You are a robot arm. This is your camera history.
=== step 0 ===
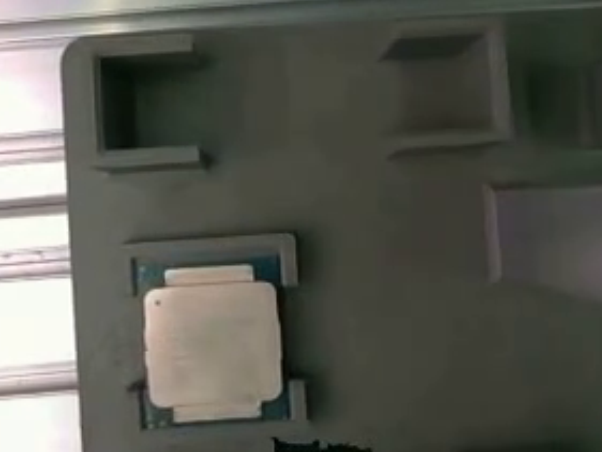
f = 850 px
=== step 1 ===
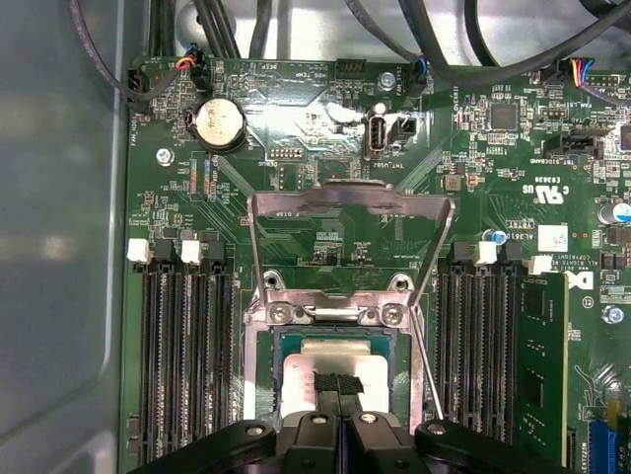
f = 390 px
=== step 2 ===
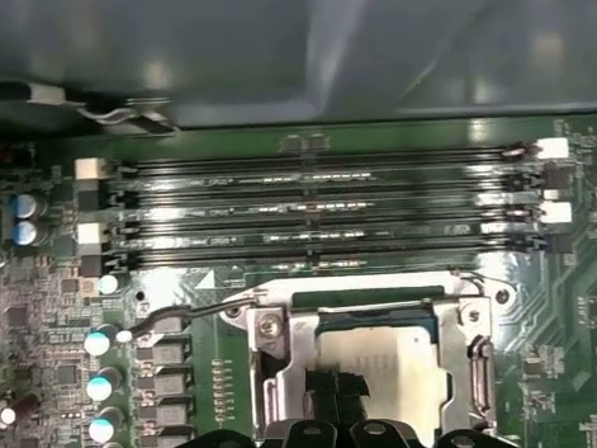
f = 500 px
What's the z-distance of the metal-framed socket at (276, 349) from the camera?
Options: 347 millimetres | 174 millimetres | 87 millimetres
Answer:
174 millimetres
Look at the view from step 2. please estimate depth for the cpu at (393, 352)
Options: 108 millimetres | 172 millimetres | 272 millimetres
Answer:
172 millimetres
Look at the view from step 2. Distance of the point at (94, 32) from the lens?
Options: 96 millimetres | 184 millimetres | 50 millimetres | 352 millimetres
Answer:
96 millimetres
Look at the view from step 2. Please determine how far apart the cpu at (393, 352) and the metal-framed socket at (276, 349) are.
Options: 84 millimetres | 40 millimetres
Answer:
40 millimetres
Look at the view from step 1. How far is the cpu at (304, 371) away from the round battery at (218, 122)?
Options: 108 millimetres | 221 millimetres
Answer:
108 millimetres
